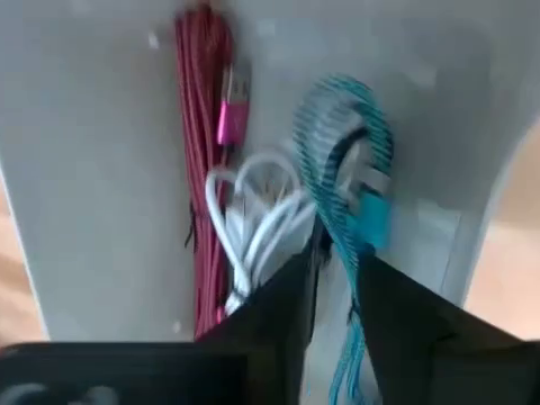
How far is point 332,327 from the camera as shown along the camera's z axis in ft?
0.522

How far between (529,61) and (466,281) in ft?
0.254

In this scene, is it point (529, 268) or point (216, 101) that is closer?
point (529, 268)

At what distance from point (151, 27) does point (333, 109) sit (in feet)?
0.272

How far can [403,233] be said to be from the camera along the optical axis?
5.45 inches

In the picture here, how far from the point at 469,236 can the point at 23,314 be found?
1.422 ft

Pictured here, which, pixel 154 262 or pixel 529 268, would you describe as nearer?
pixel 529 268

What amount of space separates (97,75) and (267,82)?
6.3cm

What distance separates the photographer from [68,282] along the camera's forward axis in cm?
14.1

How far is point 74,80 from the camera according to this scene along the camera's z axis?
131 mm

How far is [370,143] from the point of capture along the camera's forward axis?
12.1 cm

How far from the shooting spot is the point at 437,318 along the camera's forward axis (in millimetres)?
63

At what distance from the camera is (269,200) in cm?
14.5

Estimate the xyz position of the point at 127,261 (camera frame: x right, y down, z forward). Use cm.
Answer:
(-6.1, 2.5, 16.0)

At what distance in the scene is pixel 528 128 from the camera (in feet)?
0.349

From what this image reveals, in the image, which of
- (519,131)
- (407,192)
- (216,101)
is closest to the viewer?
(519,131)

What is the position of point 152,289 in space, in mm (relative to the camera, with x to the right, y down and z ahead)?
(-54, 41, 173)

